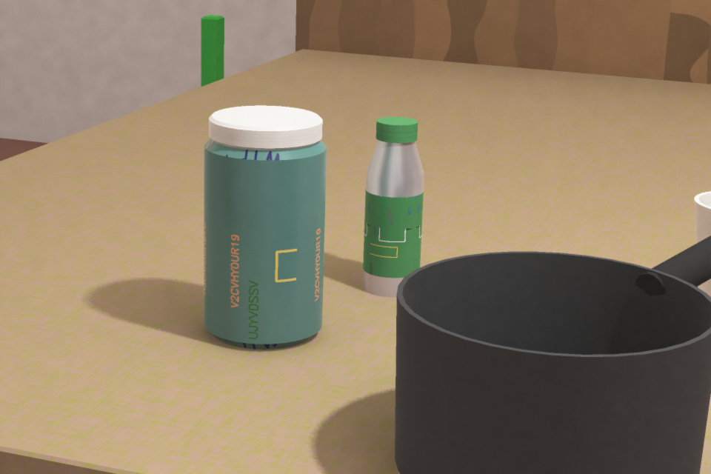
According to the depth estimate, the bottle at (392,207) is 39.9 inches from the camera.
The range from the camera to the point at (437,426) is 27.9 inches.
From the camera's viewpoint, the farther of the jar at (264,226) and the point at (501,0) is the point at (501,0).
